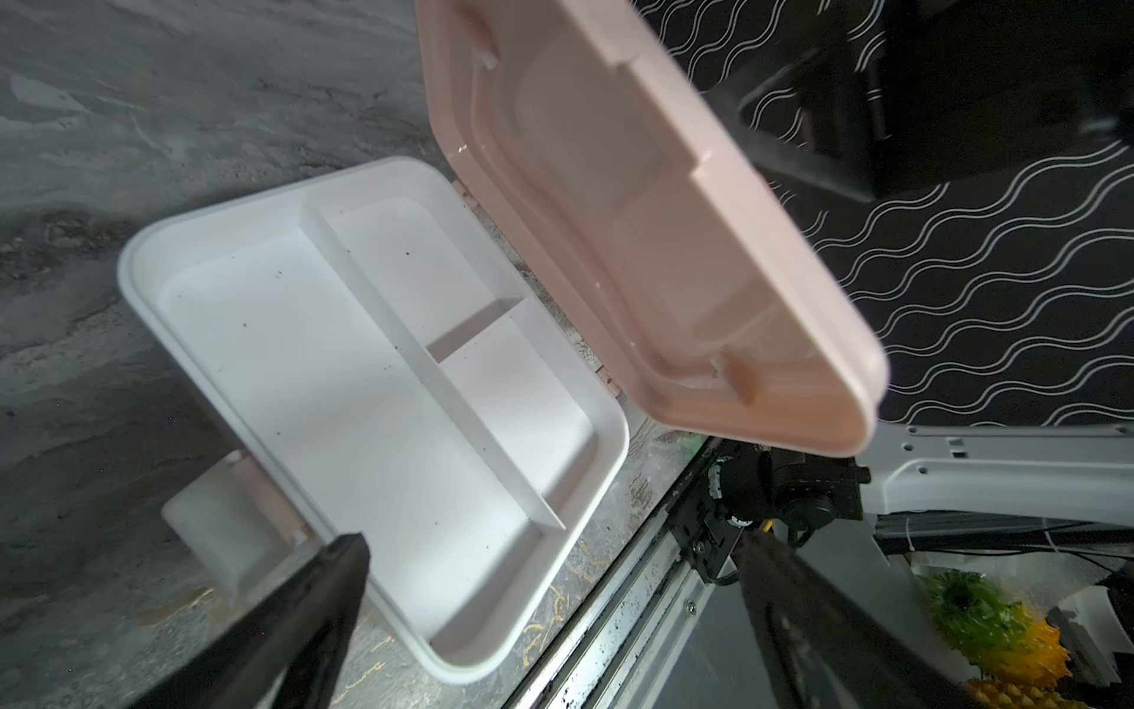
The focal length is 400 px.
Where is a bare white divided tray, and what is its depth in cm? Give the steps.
Pixel: (332, 299)
Endpoints: (252, 197), (553, 574)
Size in the image = √((553 - 252)² + (574 - 197)²) = 482 px
Real size ≈ 22.4 cm
Distance from the camera = focal length × real size / size in the image = 400 × 22.4 / 482 = 18.6 cm
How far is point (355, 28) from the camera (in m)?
0.433
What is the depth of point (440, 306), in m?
0.232
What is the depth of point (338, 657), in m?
0.086
